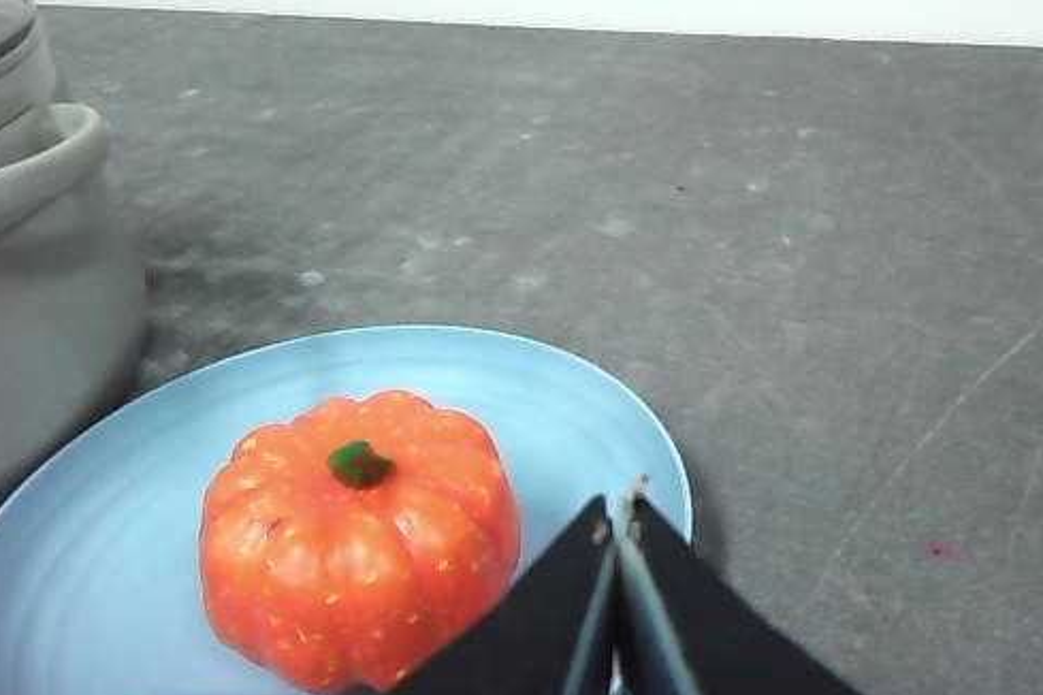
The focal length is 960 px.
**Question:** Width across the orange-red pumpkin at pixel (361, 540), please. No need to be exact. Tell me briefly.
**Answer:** 3 inches wide.

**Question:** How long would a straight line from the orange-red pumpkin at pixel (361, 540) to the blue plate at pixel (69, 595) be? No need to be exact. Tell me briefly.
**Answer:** About 5 inches apart.

